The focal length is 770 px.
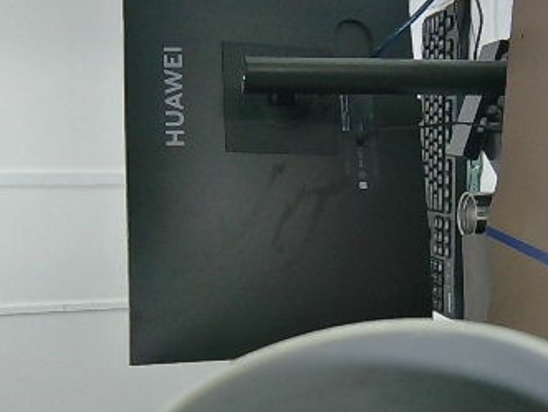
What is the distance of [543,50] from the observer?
2.057 feet

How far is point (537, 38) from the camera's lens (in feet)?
2.088

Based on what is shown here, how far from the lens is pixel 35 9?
96.91 inches

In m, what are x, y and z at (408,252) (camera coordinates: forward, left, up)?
(0.815, -0.144, -0.050)

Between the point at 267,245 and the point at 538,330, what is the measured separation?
0.282 metres

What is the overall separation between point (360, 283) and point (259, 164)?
0.534 feet

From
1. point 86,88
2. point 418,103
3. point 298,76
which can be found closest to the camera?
point 298,76

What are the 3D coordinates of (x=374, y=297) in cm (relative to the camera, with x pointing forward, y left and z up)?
(79.8, -10.6, -9.6)

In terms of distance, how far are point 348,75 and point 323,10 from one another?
0.470 ft

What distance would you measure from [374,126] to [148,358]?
341 millimetres

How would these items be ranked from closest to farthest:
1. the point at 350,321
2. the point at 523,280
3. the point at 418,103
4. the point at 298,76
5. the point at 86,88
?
1. the point at 523,280
2. the point at 298,76
3. the point at 350,321
4. the point at 418,103
5. the point at 86,88

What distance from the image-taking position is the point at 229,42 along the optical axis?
82.2cm

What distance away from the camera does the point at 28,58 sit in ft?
8.132

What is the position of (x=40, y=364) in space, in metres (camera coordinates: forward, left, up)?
(2.632, 0.782, -0.537)

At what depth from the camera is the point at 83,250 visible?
2596 mm

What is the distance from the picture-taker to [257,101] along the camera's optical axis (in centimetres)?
81.2

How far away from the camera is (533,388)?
0.476ft

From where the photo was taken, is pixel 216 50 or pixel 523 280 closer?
pixel 523 280

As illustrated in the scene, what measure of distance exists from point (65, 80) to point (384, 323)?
97.57 inches

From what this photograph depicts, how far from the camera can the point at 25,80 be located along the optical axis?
2488 mm

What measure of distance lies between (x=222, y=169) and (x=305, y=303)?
16.1 centimetres

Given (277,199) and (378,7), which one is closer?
(277,199)

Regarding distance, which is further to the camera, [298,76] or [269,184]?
[269,184]
